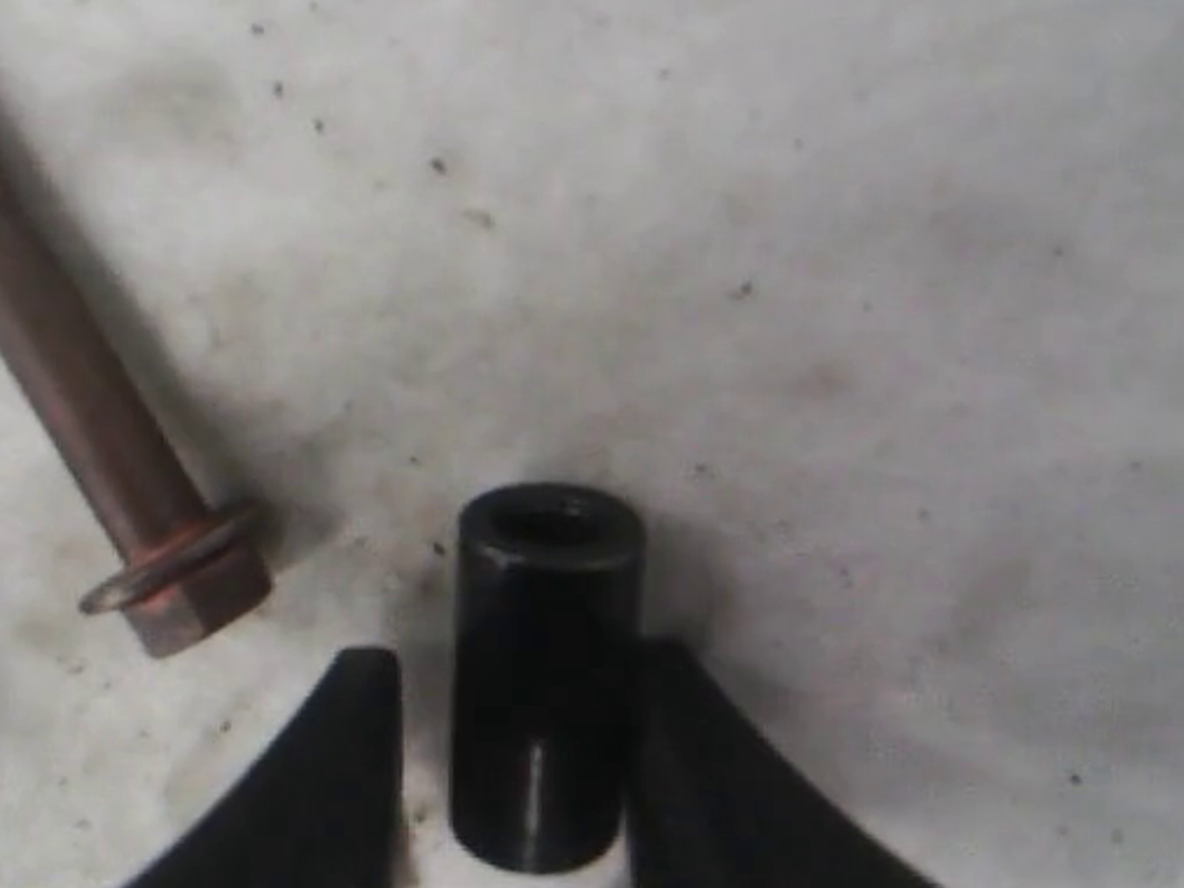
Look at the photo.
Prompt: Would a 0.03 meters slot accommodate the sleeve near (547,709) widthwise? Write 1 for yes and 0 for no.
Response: 1

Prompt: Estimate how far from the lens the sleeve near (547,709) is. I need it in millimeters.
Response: About 101 millimeters.

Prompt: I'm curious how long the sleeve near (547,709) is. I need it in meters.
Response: Maybe 0.036 meters.

